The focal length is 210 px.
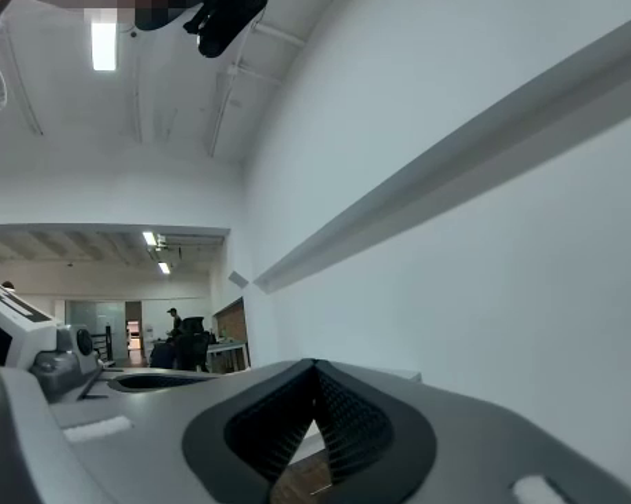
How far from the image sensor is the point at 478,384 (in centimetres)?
52.1

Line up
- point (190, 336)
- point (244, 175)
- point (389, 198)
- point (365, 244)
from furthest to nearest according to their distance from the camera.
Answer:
point (244, 175) > point (190, 336) > point (365, 244) > point (389, 198)

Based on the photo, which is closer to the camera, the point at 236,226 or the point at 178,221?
the point at 178,221

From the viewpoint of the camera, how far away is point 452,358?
24.25 inches

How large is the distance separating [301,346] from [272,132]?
1835 mm

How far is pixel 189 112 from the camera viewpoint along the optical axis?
1.893m

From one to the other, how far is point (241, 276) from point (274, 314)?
1.771 feet

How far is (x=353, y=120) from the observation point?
84.2cm

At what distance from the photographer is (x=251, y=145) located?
2.290 metres

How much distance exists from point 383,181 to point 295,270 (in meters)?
1.074

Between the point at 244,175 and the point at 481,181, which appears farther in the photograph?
the point at 244,175

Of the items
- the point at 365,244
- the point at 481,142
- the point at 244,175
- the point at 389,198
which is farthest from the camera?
the point at 244,175

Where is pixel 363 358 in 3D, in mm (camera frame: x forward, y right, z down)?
(1004, 249, 563)

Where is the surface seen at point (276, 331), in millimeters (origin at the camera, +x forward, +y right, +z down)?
(1995, -398, 795)

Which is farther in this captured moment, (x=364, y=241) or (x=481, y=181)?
(x=364, y=241)

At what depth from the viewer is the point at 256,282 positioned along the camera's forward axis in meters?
2.133

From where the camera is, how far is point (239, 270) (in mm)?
2136

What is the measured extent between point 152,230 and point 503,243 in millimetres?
2791

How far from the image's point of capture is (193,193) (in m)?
2.175

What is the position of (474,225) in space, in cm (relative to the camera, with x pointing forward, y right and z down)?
(57.5, 51.5, -9.2)

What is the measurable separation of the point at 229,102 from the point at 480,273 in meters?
2.365

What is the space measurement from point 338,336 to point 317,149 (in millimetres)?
1085

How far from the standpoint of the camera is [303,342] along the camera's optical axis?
153.0 cm
